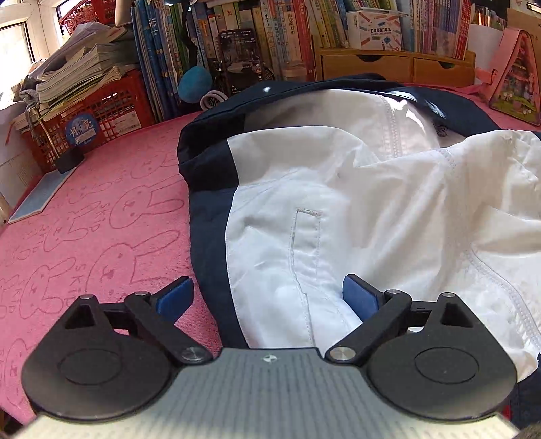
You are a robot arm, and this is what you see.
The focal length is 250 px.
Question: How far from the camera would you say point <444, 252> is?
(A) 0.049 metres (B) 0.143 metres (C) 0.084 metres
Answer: B

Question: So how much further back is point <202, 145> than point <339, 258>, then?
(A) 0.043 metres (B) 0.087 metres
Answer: B

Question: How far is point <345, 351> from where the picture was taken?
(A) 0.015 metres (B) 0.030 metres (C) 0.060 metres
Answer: C

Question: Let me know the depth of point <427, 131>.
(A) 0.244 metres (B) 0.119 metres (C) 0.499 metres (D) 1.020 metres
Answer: A

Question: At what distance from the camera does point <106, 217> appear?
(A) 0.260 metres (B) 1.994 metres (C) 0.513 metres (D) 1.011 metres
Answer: A

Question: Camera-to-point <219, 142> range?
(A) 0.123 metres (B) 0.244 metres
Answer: B

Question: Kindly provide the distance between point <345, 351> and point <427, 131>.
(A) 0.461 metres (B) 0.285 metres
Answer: B

